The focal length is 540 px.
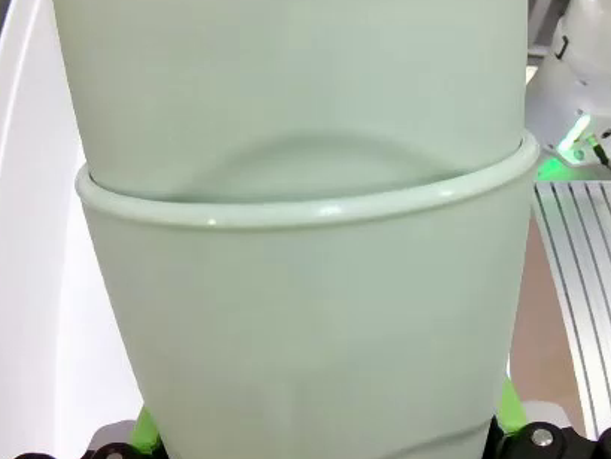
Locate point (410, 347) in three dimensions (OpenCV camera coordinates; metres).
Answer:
(0.015, 0.017, 0.074)

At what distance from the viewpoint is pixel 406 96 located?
6.2cm

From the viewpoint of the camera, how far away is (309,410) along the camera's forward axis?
7.6cm

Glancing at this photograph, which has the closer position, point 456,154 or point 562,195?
point 456,154

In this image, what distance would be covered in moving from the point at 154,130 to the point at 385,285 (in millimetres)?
35

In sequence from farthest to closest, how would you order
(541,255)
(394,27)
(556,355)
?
(541,255) > (556,355) > (394,27)

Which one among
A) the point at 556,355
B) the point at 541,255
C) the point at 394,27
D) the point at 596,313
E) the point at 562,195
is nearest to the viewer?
the point at 394,27

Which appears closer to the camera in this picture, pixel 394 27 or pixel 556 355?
pixel 394 27

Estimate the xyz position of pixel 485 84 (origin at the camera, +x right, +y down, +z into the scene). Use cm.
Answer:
(2.4, -1.9, 6.6)

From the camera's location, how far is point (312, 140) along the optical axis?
0.204 feet

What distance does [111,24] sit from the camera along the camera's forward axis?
0.061m

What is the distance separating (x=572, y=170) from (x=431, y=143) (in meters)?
0.783

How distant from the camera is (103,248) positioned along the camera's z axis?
0.256 feet

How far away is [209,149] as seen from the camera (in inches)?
2.50

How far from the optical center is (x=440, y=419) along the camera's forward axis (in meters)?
0.084

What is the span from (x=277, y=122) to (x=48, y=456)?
0.082m

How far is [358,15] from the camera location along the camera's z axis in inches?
2.24

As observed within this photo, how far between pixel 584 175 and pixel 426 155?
2.596 feet

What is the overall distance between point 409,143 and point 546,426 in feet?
0.236

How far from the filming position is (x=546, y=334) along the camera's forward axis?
0.461m

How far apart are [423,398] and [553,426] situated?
4.0cm

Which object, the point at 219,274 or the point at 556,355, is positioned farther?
the point at 556,355

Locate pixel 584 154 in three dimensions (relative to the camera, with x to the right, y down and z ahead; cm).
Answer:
(42.1, -11.2, 73.4)
